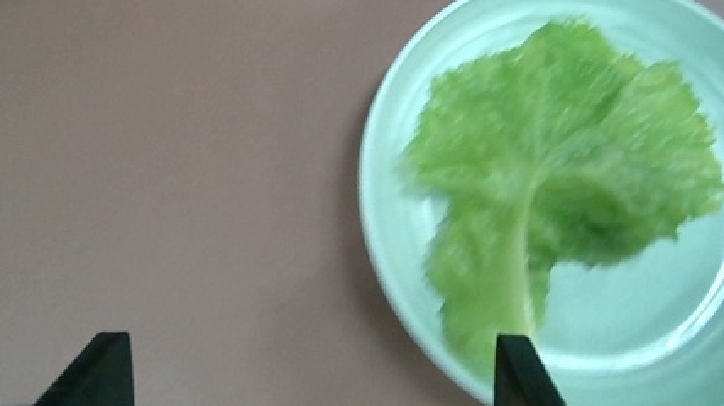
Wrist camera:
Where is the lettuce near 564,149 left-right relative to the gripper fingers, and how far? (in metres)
Right 0.098 metres.
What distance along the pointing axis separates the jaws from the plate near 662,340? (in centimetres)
10.1 centimetres.
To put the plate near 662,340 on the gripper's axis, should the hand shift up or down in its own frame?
Down.
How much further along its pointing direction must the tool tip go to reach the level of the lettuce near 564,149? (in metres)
0.115 metres.
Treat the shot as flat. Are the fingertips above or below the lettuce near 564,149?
Below.
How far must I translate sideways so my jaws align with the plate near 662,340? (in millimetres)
Right 137 millimetres.
